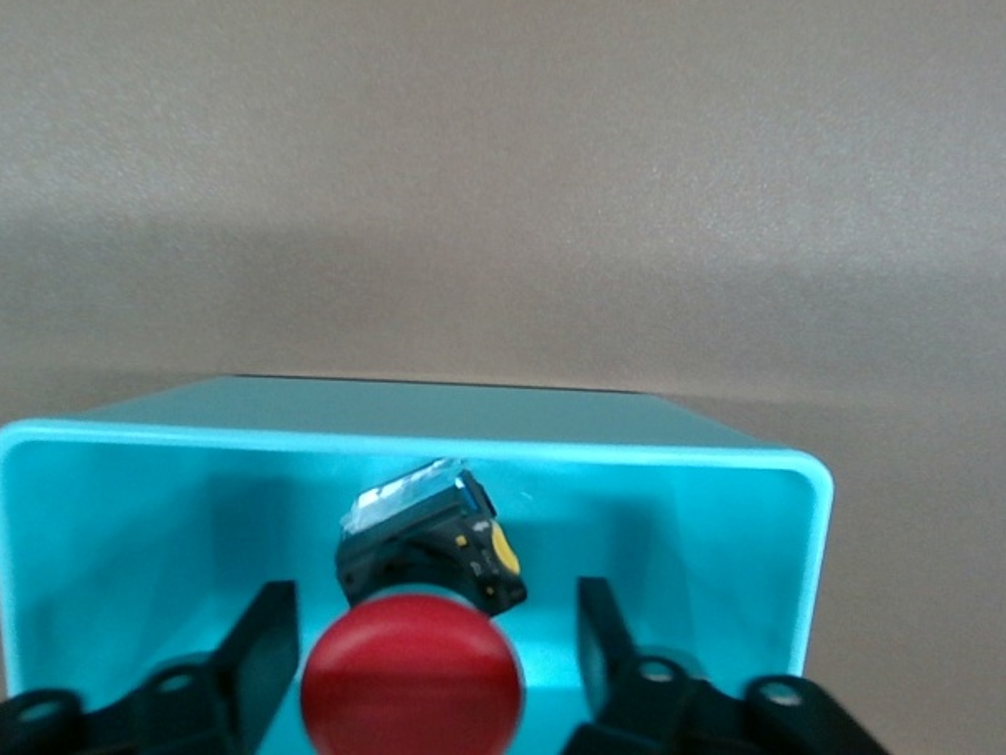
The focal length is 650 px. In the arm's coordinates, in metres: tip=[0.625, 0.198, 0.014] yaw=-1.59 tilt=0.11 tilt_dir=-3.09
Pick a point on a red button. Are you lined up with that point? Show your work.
Red button: pixel (414, 689)
Spot straight below the gripper: (442, 563)
Gap right in the image ≈ 0.000 m
Gap up in the image ≈ 0.021 m, after correcting for the viewing angle (in raw pixels, the point is below the landing spot)
Image right, in the arm's axes = (cos(yaw), sin(yaw)) = (cos(-1.59), sin(-1.59)) = (-0.019, -1.000)
Image up, in the arm's axes = (-sin(yaw), cos(yaw)) = (1.000, -0.019)
Move = gap right × image right + gap up × image up = 0.000 × (-0.019, -1.000) + 0.021 × (1.000, -0.019) = (0.021, 0.000) m
Goal = tip + move = (0.625, 0.198) + (0.021, 0.000) = (0.646, 0.198) m
Length of the move = √(0.021² + 0.000²) = 0.021 m
Lined up (within 0.02 m)? 0.021 ≥ 0.02, so no
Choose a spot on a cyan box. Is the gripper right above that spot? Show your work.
Cyan box: pixel (406, 439)
Spot straight below the gripper: (442, 563)
Gap right in the image ≈ -0.001 m
Gap up in the image ≈ 0.059 m
Image right, in the arm's axes = (cos(yaw), sin(yaw)) = (cos(-1.59), sin(-1.59)) = (-0.019, -1.000)
Image up, in the arm's axes = (-sin(yaw), cos(yaw)) = (1.000, -0.019)
Move = gap right × image right + gap up × image up = -0.001 × (-0.019, -1.000) + 0.059 × (1.000, -0.019) = (0.059, 0.000) m
Goal = tip + move = (0.625, 0.198) + (0.059, 0.000) = (0.684, 0.198) m
Length of the move = √(0.059² + 0.000²) = 0.059 m
Lined up (within 0.02 m)? 0.059 ≥ 0.02, so no
